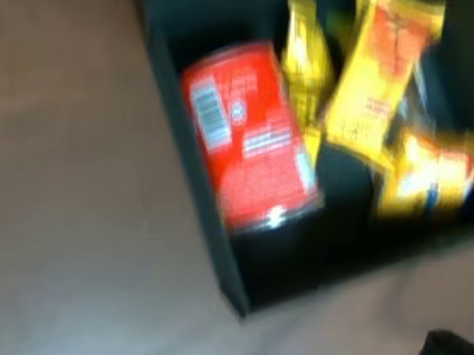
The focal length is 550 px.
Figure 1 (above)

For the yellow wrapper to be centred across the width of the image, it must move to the left.
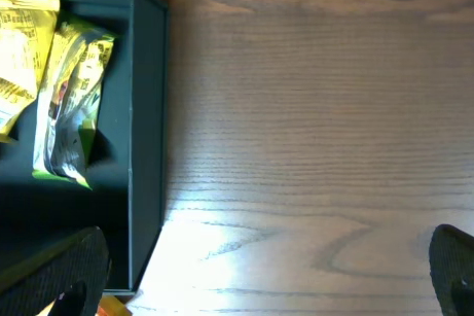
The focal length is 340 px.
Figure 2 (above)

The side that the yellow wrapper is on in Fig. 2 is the left.
